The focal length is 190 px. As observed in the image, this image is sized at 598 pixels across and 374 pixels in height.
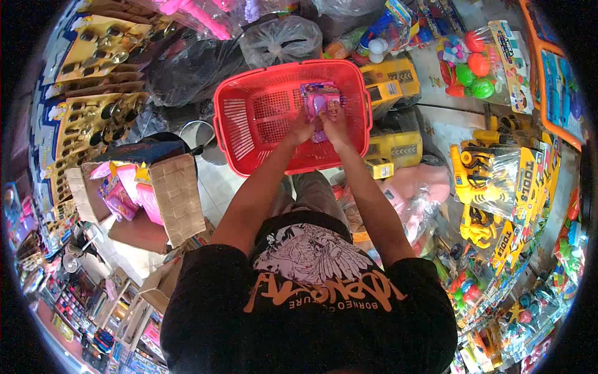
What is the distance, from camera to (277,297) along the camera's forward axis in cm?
20.6

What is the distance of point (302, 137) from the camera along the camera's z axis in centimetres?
48.8

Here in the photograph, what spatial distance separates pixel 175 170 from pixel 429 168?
4.040ft

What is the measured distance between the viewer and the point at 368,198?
1.299 feet

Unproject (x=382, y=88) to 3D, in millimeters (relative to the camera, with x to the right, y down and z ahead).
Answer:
(357, -429, 696)

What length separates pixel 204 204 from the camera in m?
1.491

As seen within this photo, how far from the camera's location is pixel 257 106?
2.110 ft

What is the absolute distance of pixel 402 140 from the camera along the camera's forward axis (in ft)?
3.020

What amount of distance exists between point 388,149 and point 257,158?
2.307 feet

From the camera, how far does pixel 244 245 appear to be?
1.097 ft

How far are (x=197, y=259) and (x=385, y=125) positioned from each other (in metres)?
1.042

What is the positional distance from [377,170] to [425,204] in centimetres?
30.7

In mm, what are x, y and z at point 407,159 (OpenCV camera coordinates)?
(605, -158, 958)

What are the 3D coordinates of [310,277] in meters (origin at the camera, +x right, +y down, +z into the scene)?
(0.018, 0.145, 0.286)

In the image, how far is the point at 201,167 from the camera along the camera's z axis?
136.2cm

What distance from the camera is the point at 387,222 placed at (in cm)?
36.1
